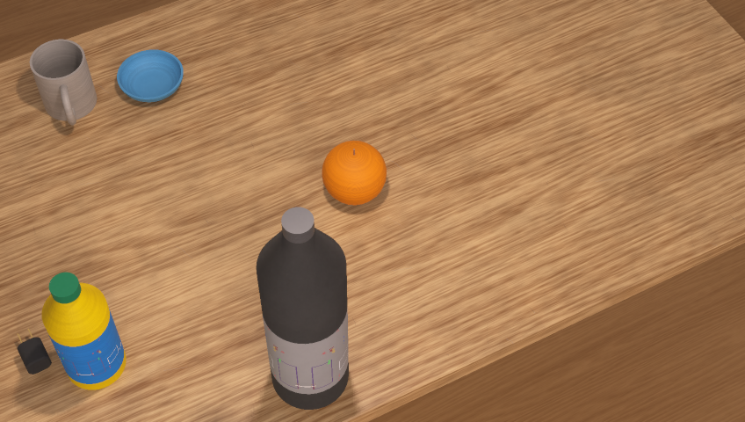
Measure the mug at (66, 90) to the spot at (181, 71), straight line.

Around 16 cm.

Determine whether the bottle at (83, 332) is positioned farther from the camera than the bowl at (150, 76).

nope

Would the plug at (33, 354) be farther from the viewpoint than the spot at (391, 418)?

nope

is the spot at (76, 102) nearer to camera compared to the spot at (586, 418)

yep

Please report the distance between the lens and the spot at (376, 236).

The spot at (376, 236) sits about 141 cm away.

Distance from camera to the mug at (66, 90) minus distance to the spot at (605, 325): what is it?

That's about -72 cm.

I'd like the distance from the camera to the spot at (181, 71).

It's 153 cm away.

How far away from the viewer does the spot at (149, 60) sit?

The camera is 155 cm from the spot at (149, 60).

